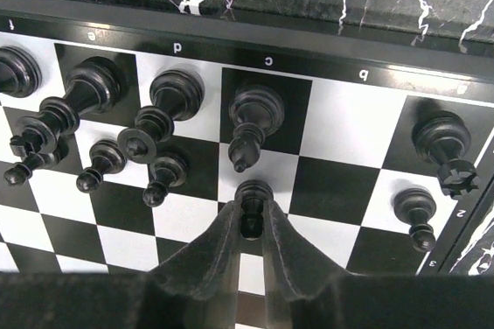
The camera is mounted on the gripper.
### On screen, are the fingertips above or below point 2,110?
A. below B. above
A

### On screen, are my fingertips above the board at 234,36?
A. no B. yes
A

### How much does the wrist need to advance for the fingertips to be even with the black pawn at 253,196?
0.5 cm

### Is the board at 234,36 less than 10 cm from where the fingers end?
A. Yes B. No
A

